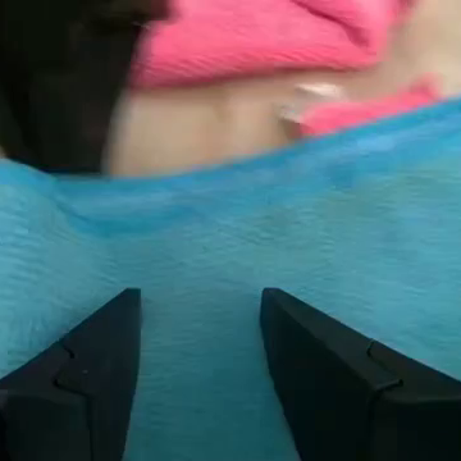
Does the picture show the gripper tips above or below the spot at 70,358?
The gripper tips appear above the spot at 70,358 in the picture.

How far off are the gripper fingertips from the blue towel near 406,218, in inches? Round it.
About 3 inches from the blue towel near 406,218.

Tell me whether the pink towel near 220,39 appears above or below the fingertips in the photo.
In the photo, the pink towel near 220,39 is above the fingertips.

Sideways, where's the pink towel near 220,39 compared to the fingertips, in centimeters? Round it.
That's 1 centimeter right.

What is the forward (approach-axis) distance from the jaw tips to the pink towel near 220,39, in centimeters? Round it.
Something like 10 centimeters.

